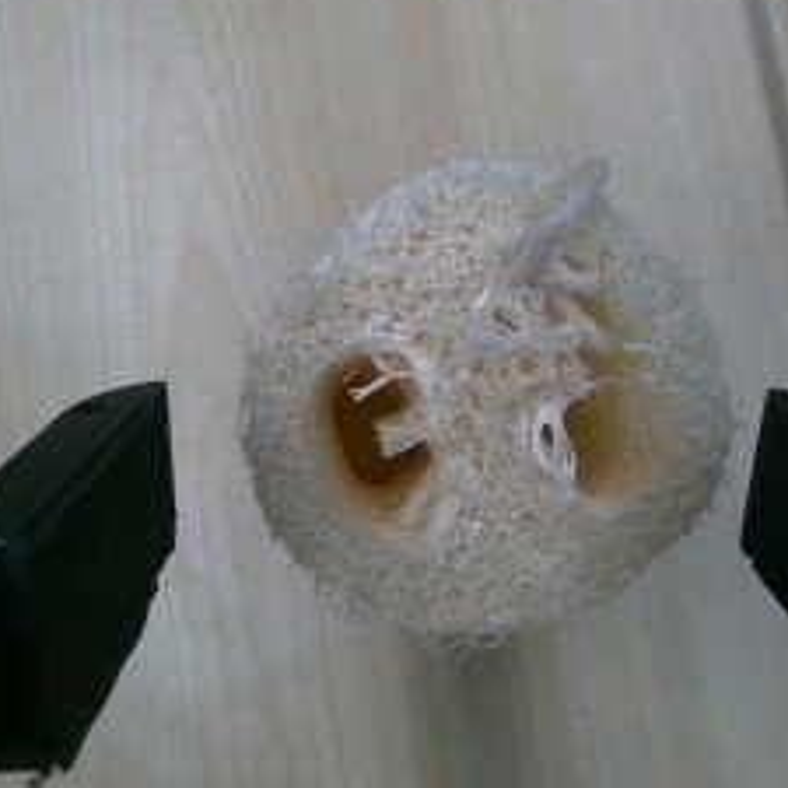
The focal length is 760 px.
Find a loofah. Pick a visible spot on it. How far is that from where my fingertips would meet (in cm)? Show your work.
Where the fingertips would meet: at (443, 426), depth ≈ 11.2 cm
Loofah: at (485, 401), depth ≈ 9.5 cm
Forward = object depth - fingertip depth = 9.5 - 11.2 = -1.7 cm
Right of the fingertips ≈ 0.4 cm
Down from the fingertips ≈ -0.4 cm
Distance = sqrt(forward^2 + right^2 + down^2) = sqrt((-1.7)^2 + 0.4^2 + (-0.4)^2) = 1.8 cm
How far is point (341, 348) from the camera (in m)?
0.094
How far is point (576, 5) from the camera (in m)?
0.177
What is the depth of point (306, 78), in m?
0.179
